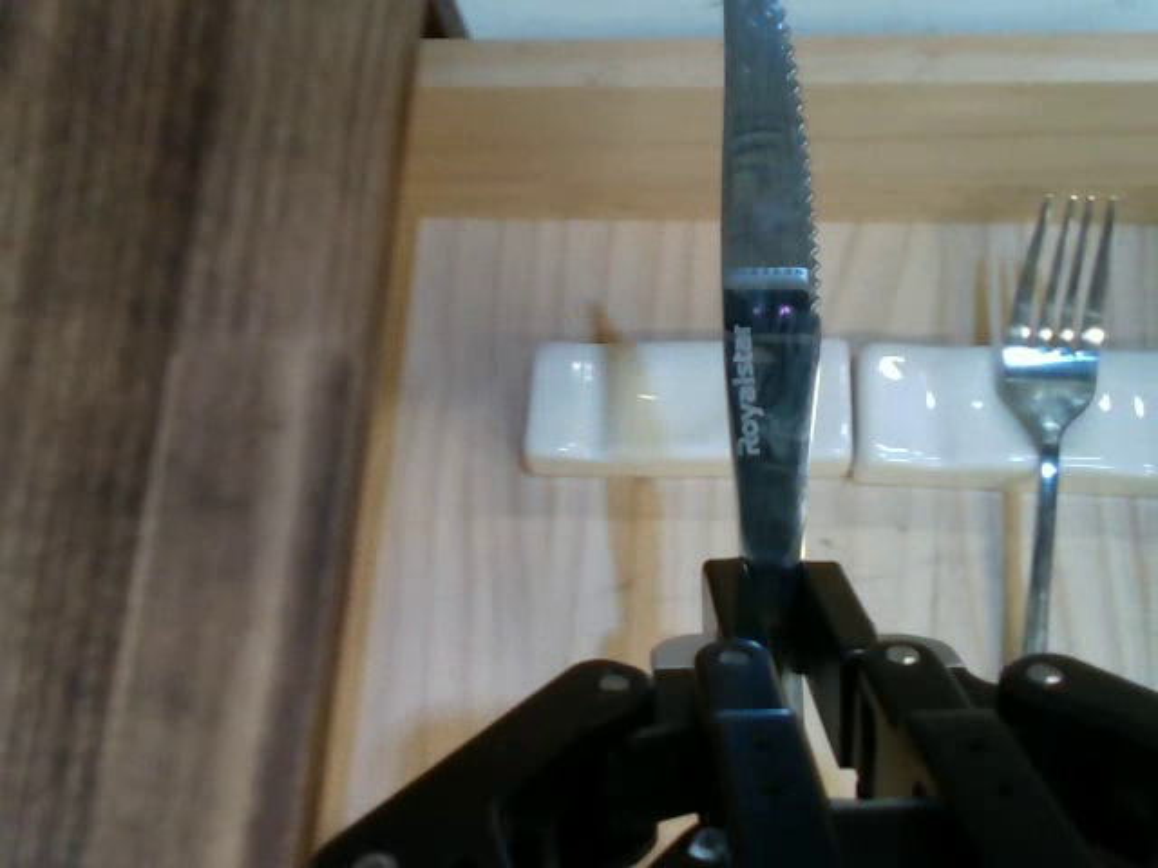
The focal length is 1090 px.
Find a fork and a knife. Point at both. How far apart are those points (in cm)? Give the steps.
Fork: at (1046, 369), depth ≈ 33.4 cm
Knife: at (769, 234), depth ≈ 17.1 cm
Gap in the image plane ≈ 11.2 cm
Depth gap = 33.4 − 17.1 = 16.3 cm
Straight-line distance = √(gap in the image plane² + depth gap²) = √(11.2² + 16.3²) = 19.8 cm
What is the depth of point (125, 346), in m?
0.283
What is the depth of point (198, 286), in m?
0.284
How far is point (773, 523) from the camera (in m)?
0.178
